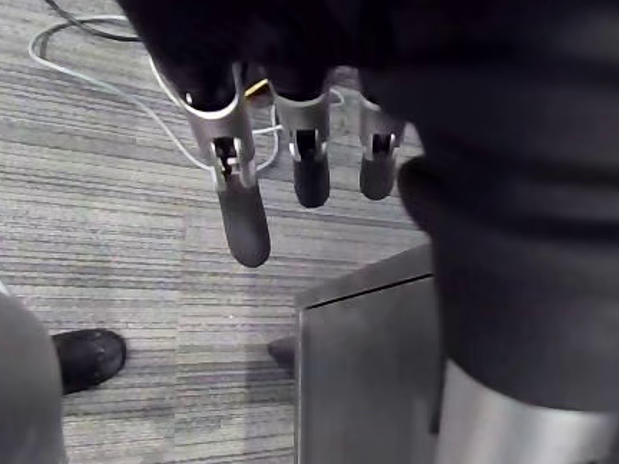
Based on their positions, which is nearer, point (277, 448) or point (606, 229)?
point (606, 229)

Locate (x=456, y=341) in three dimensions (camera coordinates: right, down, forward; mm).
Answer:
(21, 16, 60)

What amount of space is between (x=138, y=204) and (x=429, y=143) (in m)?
0.598

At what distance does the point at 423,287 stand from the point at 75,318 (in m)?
0.482

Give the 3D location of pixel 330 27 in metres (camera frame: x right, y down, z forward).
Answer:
(0.004, -0.032, 0.071)

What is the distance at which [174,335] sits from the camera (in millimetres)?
589

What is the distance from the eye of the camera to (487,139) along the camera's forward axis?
0.048m

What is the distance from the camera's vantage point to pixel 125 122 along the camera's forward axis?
0.622 metres

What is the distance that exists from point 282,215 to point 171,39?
578 millimetres

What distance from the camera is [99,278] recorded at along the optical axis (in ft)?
1.879

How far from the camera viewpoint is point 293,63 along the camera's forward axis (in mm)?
87

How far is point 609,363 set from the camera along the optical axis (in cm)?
4.9

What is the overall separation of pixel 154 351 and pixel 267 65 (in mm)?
556

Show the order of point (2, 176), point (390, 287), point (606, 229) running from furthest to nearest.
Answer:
1. point (2, 176)
2. point (390, 287)
3. point (606, 229)

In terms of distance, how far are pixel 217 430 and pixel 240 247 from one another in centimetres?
50.0

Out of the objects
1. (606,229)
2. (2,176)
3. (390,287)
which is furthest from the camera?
(2,176)

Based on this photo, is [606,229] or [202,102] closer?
[606,229]

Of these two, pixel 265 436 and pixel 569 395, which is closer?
pixel 569 395

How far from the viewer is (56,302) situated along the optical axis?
551 millimetres

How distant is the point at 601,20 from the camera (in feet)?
0.127

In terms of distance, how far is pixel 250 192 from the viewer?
0.150 m

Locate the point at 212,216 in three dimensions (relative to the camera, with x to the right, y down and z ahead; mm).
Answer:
(-134, -20, 633)
